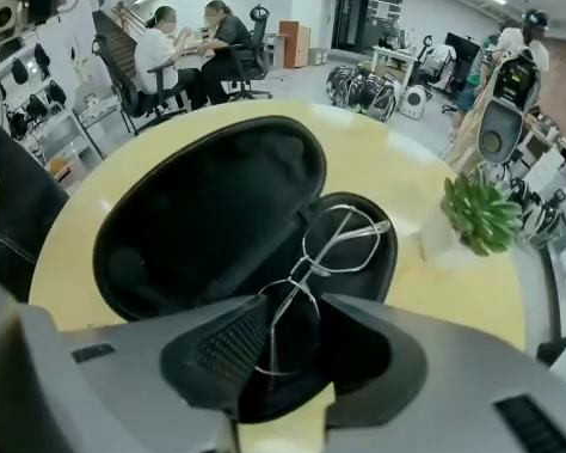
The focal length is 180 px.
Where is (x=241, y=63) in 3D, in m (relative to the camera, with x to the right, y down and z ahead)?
(-0.399, -1.466, 1.242)

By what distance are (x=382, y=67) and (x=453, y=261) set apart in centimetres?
292.4

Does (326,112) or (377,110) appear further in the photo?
(377,110)

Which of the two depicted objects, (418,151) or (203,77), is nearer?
(418,151)

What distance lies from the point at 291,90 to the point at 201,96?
1.271 meters

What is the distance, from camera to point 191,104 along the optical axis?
1.668 m

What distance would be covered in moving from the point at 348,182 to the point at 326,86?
277.1cm

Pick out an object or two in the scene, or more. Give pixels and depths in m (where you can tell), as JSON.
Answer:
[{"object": "glasses", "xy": [301, 279]}, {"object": "small green plant", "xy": [478, 212]}, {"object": "open case", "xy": [208, 216]}, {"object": "table", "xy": [387, 147], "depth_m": 0.223}]

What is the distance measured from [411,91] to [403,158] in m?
2.543

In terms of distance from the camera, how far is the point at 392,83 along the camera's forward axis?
4.245 feet

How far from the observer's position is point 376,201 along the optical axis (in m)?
0.172

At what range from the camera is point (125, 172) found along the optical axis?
0.195 meters

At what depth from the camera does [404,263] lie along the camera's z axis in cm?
14.0

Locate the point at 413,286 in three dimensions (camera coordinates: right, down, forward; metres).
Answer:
(0.109, 0.053, 0.129)

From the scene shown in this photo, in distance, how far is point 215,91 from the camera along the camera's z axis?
1.464 meters

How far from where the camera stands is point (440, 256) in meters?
0.118

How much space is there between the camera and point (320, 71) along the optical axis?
9.182ft

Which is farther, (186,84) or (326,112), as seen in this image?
(186,84)
